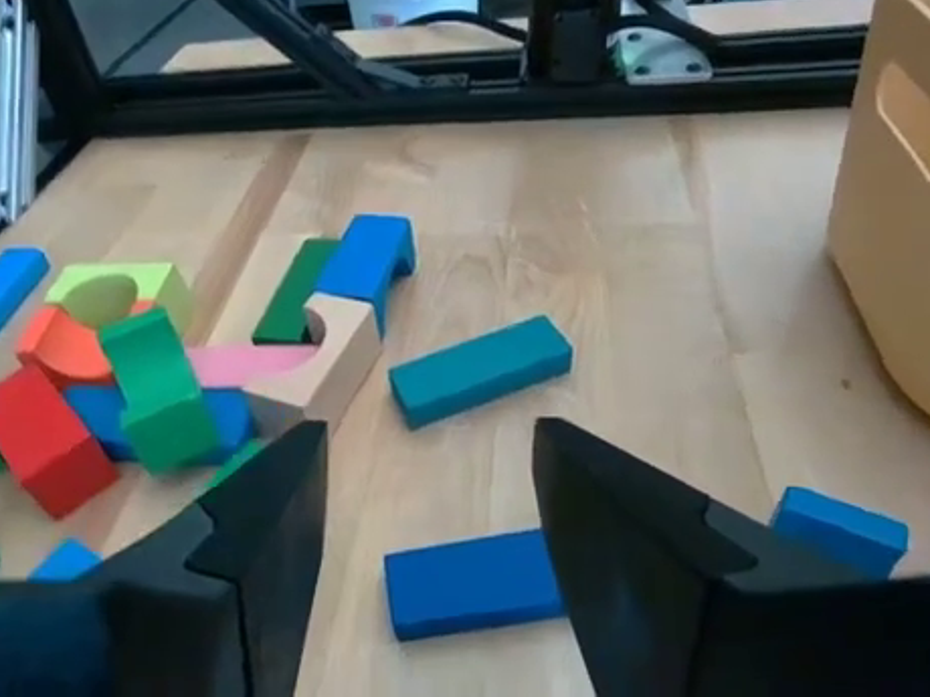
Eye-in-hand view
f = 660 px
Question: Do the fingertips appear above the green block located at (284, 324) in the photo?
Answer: no

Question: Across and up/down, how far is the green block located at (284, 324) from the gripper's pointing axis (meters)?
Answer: 0.049 m left, 0.045 m down

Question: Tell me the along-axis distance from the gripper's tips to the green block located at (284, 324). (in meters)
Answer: approx. 0.184 m

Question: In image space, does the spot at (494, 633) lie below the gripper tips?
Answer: yes

